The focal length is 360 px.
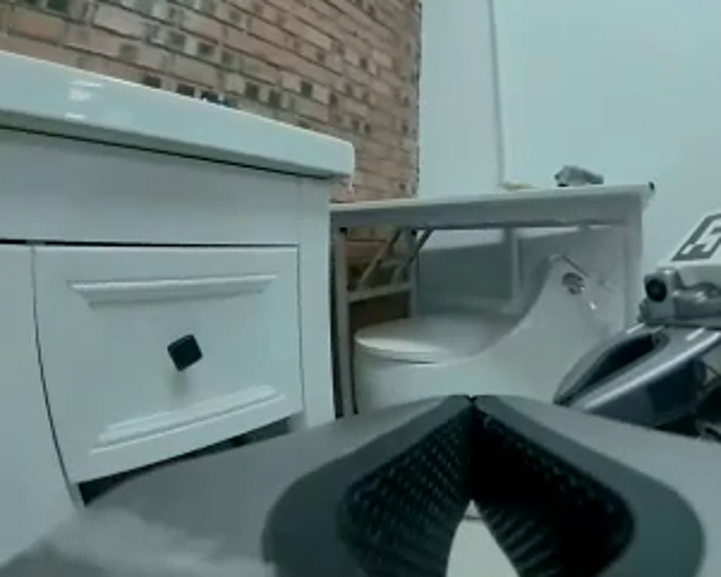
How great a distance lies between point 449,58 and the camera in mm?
1231

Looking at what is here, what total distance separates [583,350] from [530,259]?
535 mm

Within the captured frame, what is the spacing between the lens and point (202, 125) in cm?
33.9

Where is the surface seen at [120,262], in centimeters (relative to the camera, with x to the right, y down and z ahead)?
(-22.9, -1.6, 33.5)

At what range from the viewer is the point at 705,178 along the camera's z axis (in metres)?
0.688

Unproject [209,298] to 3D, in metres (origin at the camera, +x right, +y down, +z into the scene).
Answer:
(-0.165, 0.014, 0.407)

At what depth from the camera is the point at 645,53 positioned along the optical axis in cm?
72.7

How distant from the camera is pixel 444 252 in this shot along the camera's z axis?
4.245 ft

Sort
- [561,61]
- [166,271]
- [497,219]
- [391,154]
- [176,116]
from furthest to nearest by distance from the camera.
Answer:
[391,154] > [561,61] > [497,219] > [166,271] > [176,116]

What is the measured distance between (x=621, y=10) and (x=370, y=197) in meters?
1.091

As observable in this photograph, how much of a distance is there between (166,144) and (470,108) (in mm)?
1179

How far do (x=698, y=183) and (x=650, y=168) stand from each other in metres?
0.150

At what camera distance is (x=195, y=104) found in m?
0.328

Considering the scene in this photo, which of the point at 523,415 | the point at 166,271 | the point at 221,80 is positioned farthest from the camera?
the point at 221,80

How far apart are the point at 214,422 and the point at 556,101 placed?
1.232 m

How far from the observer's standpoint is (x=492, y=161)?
3.831 feet

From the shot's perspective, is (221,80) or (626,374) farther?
(221,80)

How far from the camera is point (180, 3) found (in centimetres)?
68.1

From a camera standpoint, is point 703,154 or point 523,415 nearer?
point 523,415

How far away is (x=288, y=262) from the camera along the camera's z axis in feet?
1.547

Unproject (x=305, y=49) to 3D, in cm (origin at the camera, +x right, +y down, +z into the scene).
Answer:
(-19.8, -69.6, 94.8)

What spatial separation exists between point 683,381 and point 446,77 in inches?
56.14

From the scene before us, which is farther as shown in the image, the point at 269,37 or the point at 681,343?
the point at 269,37
